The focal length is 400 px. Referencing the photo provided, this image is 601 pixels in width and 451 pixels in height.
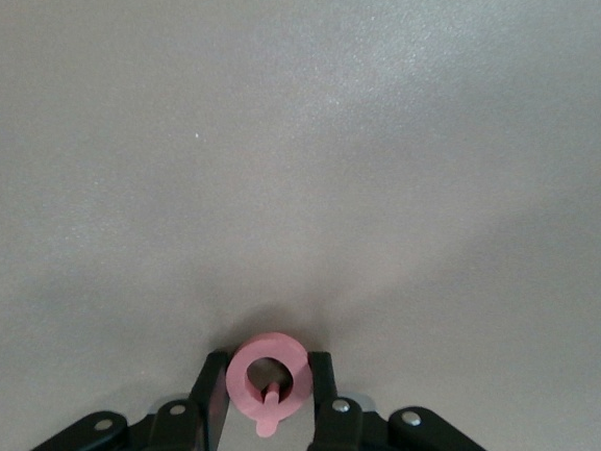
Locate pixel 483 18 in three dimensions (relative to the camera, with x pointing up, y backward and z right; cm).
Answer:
(7.7, -14.9, 6.8)

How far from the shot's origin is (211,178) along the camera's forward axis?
0.15 meters

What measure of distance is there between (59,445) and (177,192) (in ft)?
0.28

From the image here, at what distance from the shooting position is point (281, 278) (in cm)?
15.6

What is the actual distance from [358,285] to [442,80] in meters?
0.08

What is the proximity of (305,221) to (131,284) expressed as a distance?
0.234ft

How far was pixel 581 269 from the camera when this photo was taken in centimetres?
16.0

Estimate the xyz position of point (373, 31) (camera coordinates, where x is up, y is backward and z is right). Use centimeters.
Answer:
(7.1, -14.8, 2.7)

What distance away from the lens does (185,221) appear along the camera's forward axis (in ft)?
0.50

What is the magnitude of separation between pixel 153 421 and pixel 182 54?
0.12 metres

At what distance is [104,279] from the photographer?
0.15 m

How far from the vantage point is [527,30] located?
15.0 cm

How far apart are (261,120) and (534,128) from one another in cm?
10.4

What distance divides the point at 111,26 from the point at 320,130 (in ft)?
0.28

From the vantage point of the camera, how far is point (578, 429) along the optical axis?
6.59 inches

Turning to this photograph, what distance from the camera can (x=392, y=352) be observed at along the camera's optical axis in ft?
0.53

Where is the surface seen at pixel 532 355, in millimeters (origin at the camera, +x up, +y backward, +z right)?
(-53, -163, 94)

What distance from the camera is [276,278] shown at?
156 millimetres
